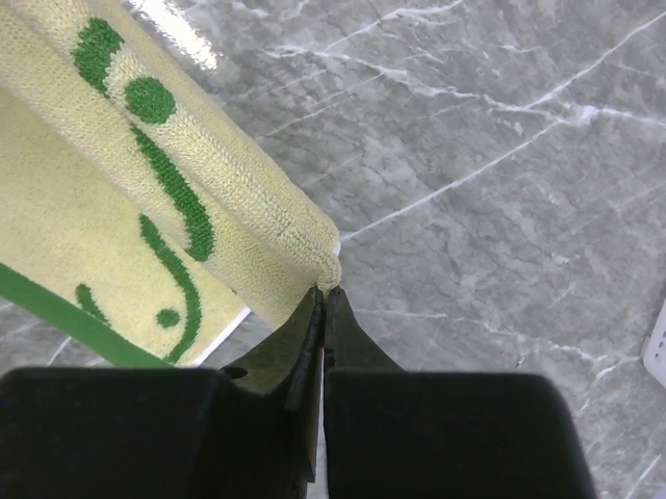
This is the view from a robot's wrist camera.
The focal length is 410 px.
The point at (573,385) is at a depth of 0.340 m.
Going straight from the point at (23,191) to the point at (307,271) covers 0.155 m.
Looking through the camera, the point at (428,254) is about 0.271 m away.
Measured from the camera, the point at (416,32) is 0.234 m away.
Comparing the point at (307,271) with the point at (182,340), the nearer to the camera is the point at (307,271).
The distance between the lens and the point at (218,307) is 0.235 m.
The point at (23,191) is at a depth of 0.195 m.
